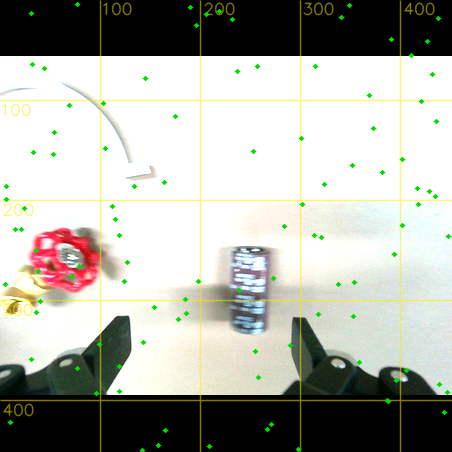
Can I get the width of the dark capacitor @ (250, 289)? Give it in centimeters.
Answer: 2.7 centimeters.
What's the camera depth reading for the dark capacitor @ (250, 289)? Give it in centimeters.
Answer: 19.7 centimeters.
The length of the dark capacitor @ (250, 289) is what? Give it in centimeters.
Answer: 6.4 centimeters.
